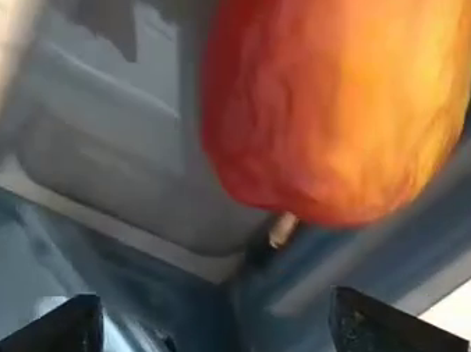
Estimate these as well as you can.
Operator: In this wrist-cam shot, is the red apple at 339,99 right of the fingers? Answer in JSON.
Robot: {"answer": true}
